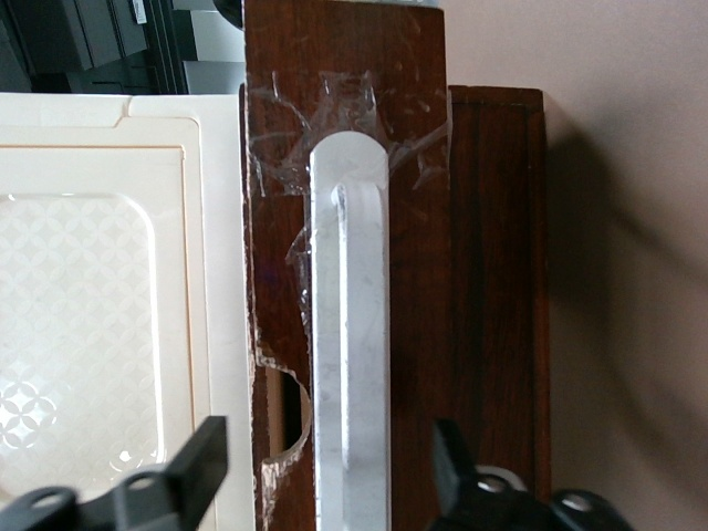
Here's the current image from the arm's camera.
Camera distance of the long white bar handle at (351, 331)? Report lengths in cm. 13.9 cm
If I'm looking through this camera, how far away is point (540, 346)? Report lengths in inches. 11.9 in
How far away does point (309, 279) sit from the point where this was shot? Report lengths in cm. 16.6 cm
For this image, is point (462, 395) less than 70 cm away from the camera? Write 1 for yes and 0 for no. 1
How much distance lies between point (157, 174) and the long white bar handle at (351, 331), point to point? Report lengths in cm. 21.4 cm
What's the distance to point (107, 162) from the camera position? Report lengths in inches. 11.1 in
